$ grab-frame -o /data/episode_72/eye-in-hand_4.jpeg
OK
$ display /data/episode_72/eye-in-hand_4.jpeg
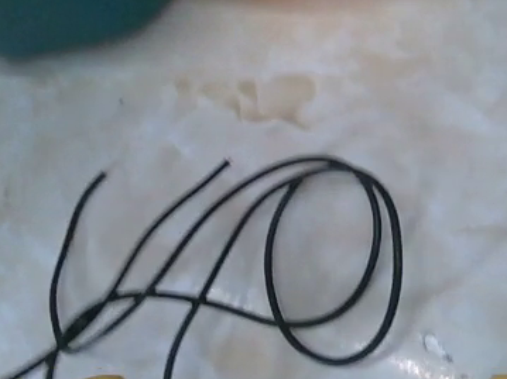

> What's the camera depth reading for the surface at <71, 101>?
About 31.1 centimeters.
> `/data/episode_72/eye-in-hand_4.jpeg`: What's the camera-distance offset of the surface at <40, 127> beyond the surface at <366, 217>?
About 9.4 centimeters.
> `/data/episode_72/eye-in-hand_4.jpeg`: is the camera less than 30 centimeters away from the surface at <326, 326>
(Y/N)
Y.
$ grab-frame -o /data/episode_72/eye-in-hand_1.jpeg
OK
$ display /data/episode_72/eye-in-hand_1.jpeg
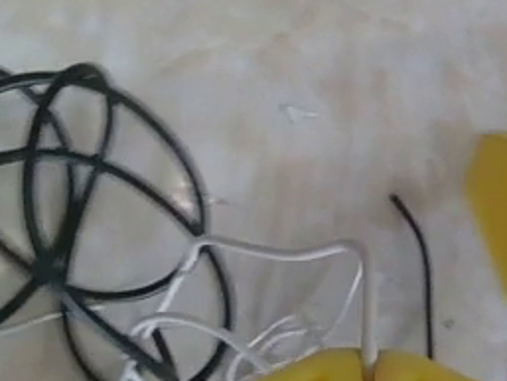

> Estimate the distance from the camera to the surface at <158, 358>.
About 24.8 centimeters.
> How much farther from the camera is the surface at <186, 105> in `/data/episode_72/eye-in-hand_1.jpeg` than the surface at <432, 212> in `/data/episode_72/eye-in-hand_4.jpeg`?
5.5 centimeters.
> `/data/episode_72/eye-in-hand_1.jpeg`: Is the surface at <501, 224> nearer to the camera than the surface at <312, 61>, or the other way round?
The surface at <501, 224>.
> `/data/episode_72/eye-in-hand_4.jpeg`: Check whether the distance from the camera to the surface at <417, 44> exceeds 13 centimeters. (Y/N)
Y.
